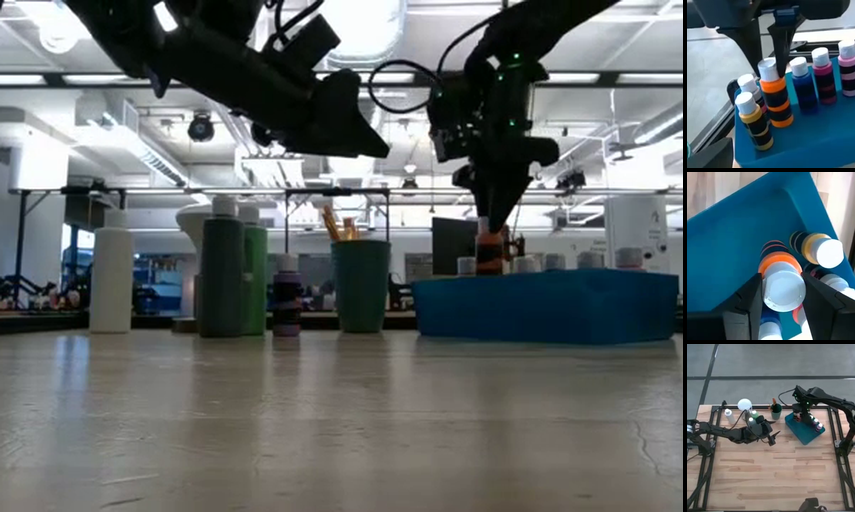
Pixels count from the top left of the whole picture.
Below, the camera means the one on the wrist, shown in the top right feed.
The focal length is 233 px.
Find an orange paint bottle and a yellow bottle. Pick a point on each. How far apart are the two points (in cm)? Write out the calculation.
Orange paint bottle: at (776, 102), depth ≈ 31.4 cm
Yellow bottle: at (754, 124), depth ≈ 34.5 cm
Difference in the image plane ≈ 4.5 cm
Depth difference = 34.5 - 31.4 = 3.1 cm
Straight-line distance = √(difference in the image plane² + depth difference²) = √(4.5² + 3.1²) = 5.5 cm
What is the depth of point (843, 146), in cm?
28.9
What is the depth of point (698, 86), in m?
2.543
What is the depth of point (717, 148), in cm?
9.3
